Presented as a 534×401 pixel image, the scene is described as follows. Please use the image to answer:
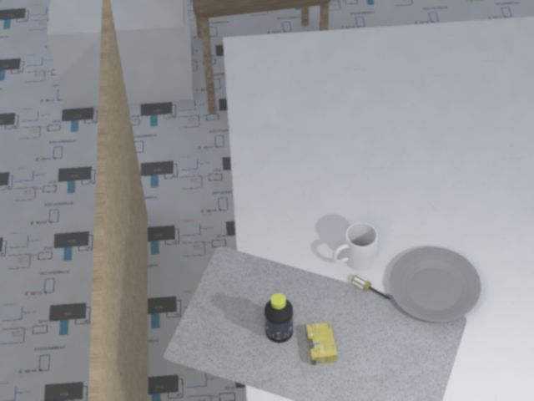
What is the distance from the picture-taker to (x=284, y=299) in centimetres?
229.0

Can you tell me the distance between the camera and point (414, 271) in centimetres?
246.6

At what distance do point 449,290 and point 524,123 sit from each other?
0.546 m

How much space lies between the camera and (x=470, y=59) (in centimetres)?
288.8

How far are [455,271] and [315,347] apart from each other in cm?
37.2

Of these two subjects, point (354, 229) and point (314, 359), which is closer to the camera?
point (314, 359)

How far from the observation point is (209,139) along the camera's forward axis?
3.733m

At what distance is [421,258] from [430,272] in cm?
3.8

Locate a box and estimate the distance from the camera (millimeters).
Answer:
[321,343], 2326 millimeters

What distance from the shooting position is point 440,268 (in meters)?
2.471

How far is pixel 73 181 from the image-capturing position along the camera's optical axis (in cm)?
363.1

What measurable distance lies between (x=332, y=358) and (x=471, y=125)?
2.484ft

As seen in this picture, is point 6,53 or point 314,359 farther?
point 6,53

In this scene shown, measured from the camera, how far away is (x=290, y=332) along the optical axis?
7.726 ft

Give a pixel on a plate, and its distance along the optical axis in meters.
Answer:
[435, 284], 2.445 meters

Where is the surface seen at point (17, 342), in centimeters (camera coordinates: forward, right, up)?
(325.2, -72.3, -41.1)

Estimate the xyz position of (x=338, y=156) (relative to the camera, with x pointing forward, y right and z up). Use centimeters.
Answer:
(269.1, 17.1, 10.5)

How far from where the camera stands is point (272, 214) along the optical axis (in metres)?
2.585

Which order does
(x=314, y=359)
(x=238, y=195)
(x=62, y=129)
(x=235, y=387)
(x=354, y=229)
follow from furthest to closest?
(x=62, y=129)
(x=235, y=387)
(x=238, y=195)
(x=354, y=229)
(x=314, y=359)
